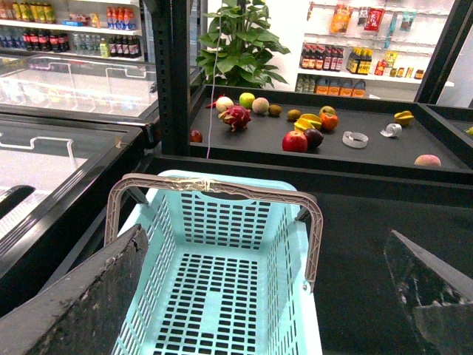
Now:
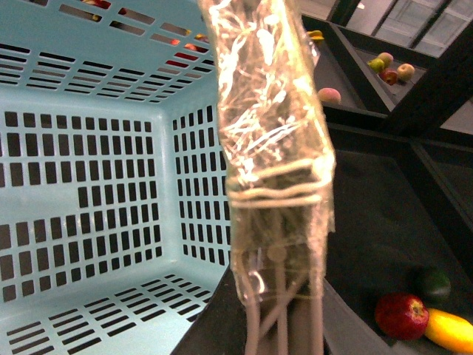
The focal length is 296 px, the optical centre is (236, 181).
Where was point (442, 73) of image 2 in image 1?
out of view
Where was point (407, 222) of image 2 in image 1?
out of view
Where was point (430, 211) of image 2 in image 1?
out of view
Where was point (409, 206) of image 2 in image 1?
out of view
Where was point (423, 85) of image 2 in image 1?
out of view
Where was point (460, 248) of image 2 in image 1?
out of view
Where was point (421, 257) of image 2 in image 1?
out of view
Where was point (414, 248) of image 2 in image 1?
out of view
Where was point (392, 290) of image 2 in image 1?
out of view
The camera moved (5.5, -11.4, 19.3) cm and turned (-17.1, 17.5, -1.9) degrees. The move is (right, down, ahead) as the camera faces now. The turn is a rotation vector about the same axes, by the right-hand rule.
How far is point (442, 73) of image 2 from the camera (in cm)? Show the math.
Match in image 1: out of view, so can't triangulate
Estimated depth ≈ 77.0 cm
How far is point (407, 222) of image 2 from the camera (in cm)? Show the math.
Match in image 1: out of view, so can't triangulate
Estimated depth ≈ 78.7 cm
